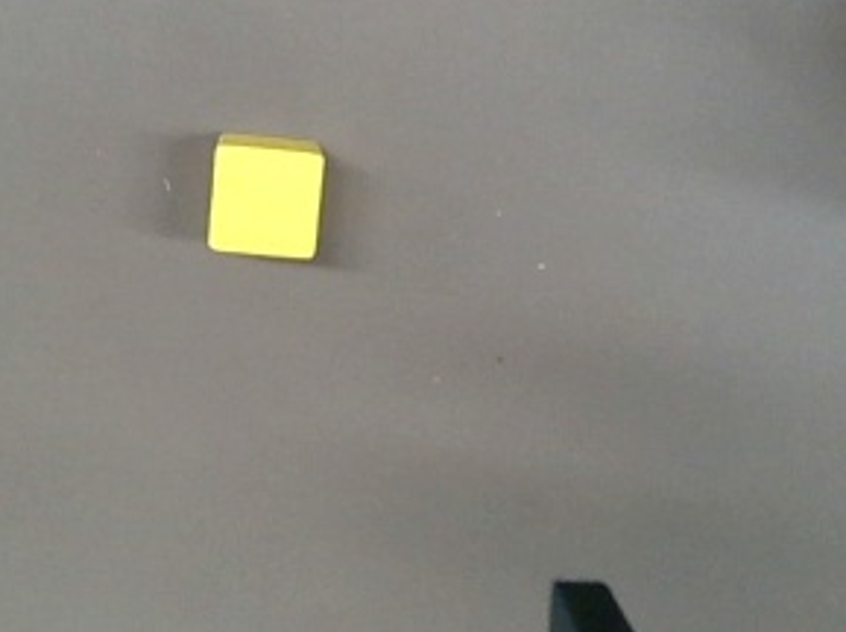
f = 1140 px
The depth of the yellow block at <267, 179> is 51.5 centimeters.
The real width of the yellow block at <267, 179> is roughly 4.8 centimeters.
